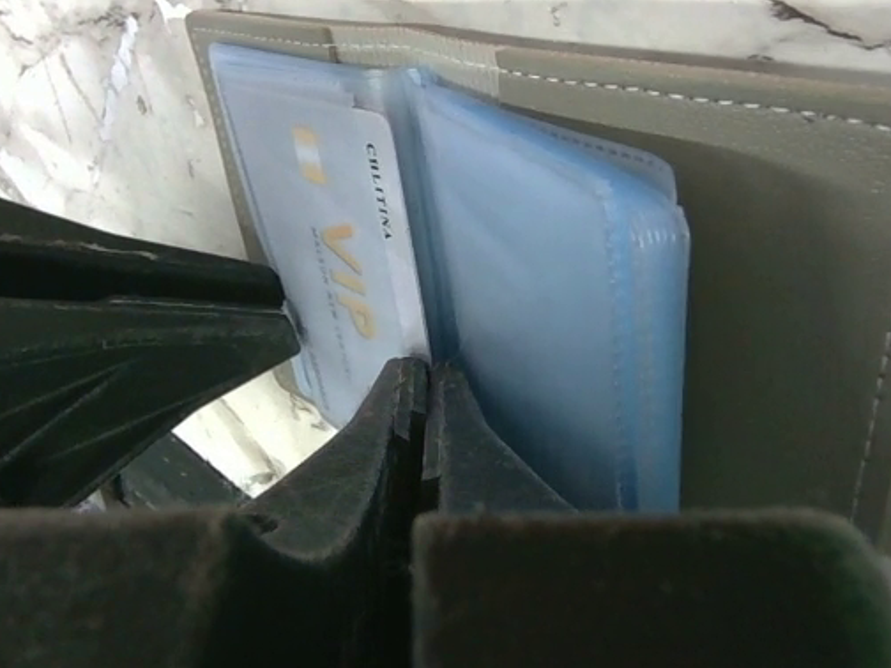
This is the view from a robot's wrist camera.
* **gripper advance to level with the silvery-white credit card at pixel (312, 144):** 3.4cm.
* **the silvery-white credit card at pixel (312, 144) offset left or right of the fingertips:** 2.3cm left.
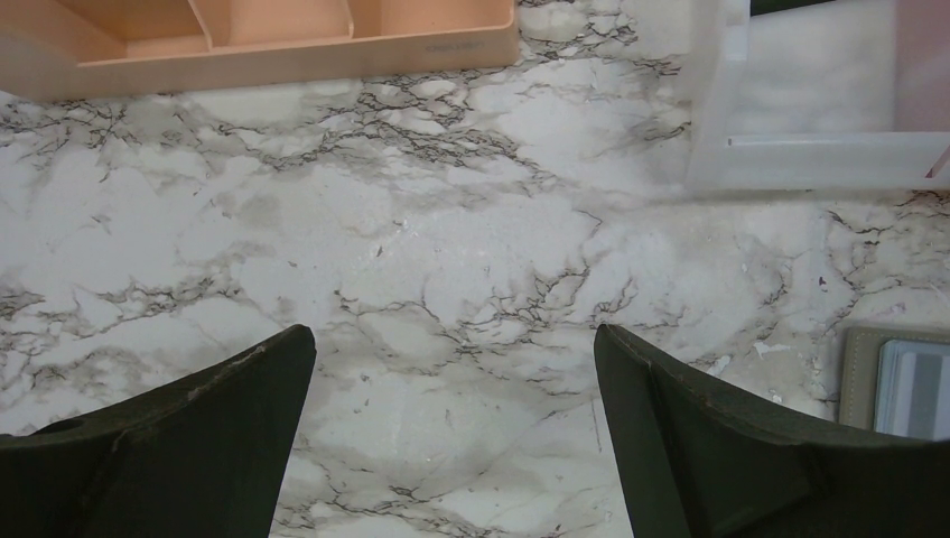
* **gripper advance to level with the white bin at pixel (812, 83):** 15.5cm.
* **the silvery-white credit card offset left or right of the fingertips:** 21.3cm right.
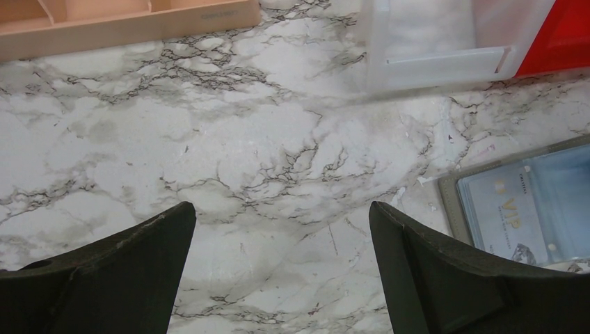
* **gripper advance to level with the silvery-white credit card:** 7.0cm.
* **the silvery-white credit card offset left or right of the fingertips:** 17.9cm right.
